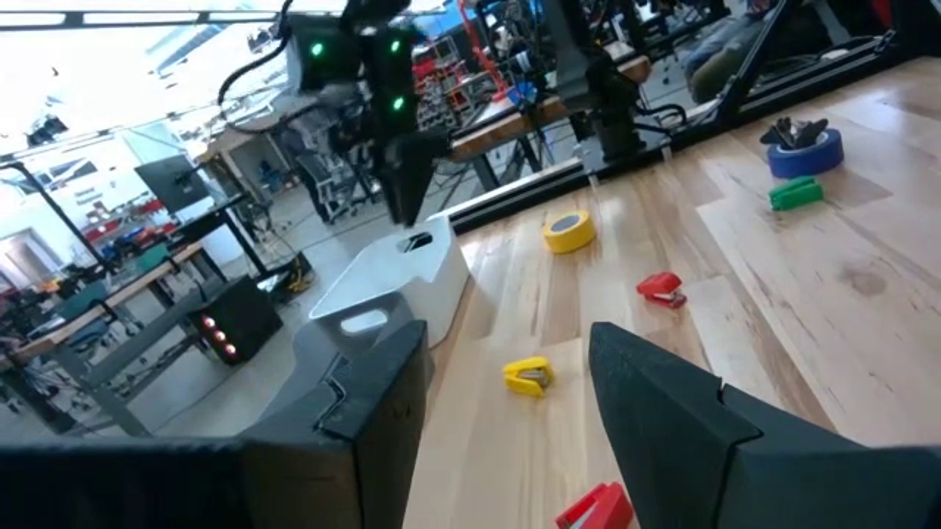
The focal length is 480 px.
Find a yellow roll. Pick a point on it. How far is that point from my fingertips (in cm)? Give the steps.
Where the fingertips would meet: at (518, 352), depth ≈ 11.0 cm
Yellow roll: at (566, 232), depth ≈ 56.3 cm
Forward = object depth − fingertip depth = 56.3 − 11.0 = 45.3 cm
Right of the fingertips ≈ 9.9 cm
Down from the fingertips ≈ -6.2 cm
Straight-line distance = √(forward² + right² + down²) = √(45.3² + 9.9² + (-6.2)²) = 46.8 cm
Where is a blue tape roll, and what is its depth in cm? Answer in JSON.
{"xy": [804, 162], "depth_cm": 46.6}
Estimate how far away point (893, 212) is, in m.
0.366
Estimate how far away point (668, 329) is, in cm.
37.2
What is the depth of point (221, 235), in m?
4.110
